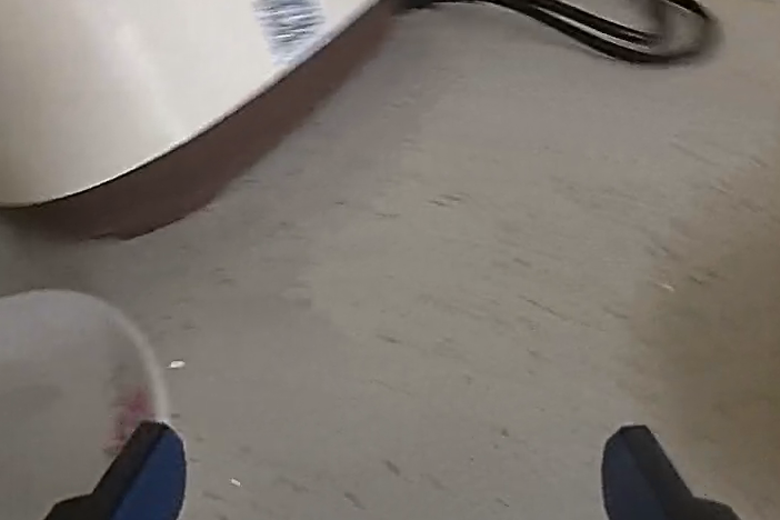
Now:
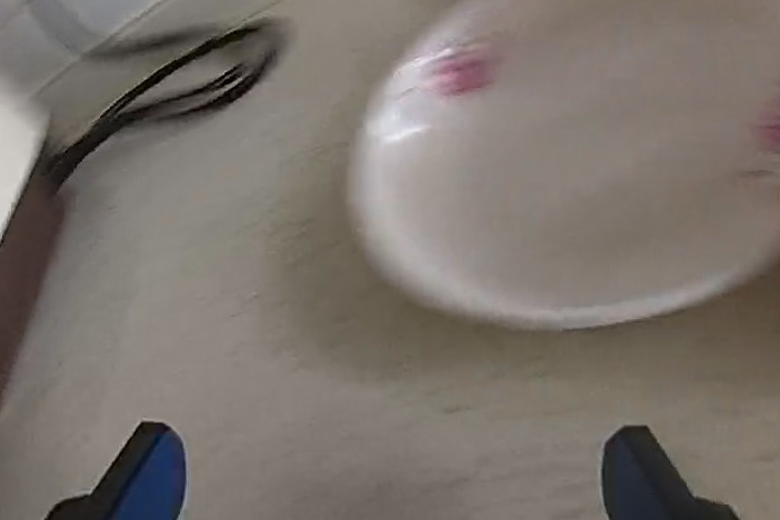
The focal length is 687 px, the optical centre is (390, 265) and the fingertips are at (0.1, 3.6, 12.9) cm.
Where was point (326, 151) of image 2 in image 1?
[741, 207]
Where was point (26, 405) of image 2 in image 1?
[248, 221]
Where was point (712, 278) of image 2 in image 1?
out of view
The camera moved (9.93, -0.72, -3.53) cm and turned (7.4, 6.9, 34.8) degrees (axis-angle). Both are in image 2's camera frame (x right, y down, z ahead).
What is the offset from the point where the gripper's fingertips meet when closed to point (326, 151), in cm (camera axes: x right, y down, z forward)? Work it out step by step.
Same point in image 1: (741, 207)
Lens distortion: too large to triangulate
Estimated depth ≈ 26.2 cm
Right of the camera = (x - centre x) × depth / focal length = (326 - 390) × 26.2 / 687 = -2.4 cm
Down from the camera = (y - centre y) × depth / focal length = (151 - 265) × 26.2 / 687 = -4.3 cm
Offset = (right, down, depth) - fingertips = (-2.4, -4.3, 26.2) - (0.1, 3.6, 12.9) = (-2.5, -7.9, 13.3) cm
Would closing now pinch that exact spot? no
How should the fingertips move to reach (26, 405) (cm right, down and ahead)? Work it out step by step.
Same point in image 1: (248, 221)
Lens distortion: too large to triangulate
Estimated depth ≈ 28.0 cm
Right of the camera ≈ -16.8 cm
Down from the camera ≈ 6.5 cm
Offset = (right, down, depth) - fingertips = (-16.8, 6.5, 28.0) - (0.1, 3.6, 12.9) = (-16.9, 2.9, 15.1) cm
Would closing now pinch that exact spot? no
